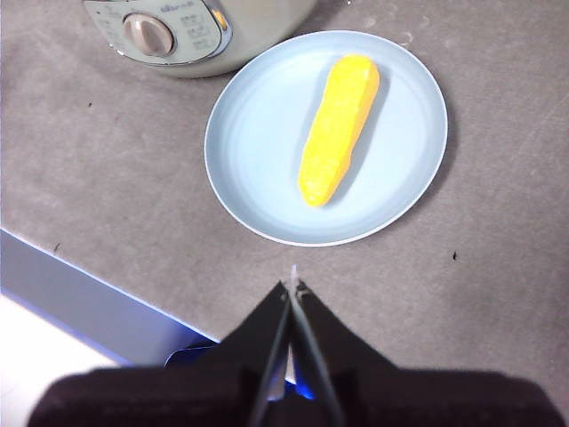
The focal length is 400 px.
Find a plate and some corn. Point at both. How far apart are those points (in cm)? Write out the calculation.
Plate: pixel (248, 150), depth ≈ 36.0 cm
Corn: pixel (338, 129), depth ≈ 31.0 cm
Offset across the image ≈ 7.5 cm
Depth offset = 36.0 − 31.0 = 5.0 cm
Straight-line distance = √(offset across the image² + depth offset²) = √(7.5² + 5.0²) = 9.0 cm
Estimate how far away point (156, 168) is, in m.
0.38
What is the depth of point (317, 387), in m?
0.09
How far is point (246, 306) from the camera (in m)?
0.31
